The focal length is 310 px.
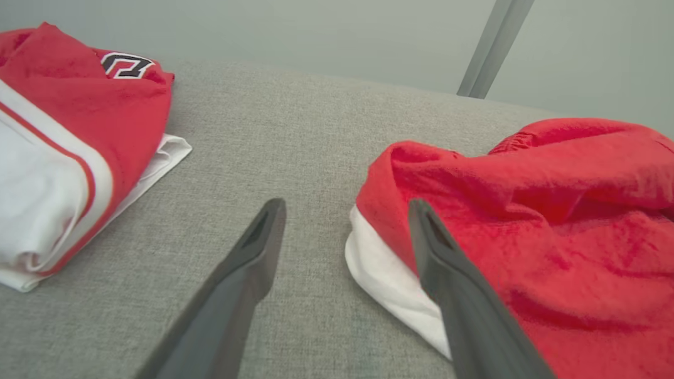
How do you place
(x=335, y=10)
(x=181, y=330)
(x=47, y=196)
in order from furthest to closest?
1. (x=335, y=10)
2. (x=47, y=196)
3. (x=181, y=330)

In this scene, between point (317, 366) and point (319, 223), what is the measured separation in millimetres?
76

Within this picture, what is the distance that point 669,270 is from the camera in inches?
5.70

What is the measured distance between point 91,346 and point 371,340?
0.389 feet

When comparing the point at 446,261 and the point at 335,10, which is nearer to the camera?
the point at 446,261

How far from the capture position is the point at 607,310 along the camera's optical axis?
13.7 cm

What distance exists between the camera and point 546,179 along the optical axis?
5.71 inches

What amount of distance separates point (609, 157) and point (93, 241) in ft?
0.926

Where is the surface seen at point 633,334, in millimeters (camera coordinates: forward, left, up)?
(136, -140, -69)

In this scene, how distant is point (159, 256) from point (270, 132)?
125 mm

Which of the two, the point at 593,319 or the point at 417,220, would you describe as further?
the point at 593,319

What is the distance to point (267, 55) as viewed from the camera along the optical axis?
2.028ft

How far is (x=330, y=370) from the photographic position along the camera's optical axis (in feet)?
0.422

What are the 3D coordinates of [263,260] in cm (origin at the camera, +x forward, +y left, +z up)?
(8.1, 2.0, -1.9)

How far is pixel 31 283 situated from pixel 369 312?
0.156 meters

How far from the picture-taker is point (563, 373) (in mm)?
128

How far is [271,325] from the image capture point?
0.451ft

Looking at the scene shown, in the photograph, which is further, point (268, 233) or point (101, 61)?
point (101, 61)

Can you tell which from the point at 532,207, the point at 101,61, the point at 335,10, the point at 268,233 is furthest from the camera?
the point at 335,10

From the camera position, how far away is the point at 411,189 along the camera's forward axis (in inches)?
6.17

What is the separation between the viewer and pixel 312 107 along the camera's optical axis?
281 millimetres

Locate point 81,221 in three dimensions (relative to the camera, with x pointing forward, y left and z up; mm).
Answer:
(135, 116, -15)

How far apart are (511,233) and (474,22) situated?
586 millimetres
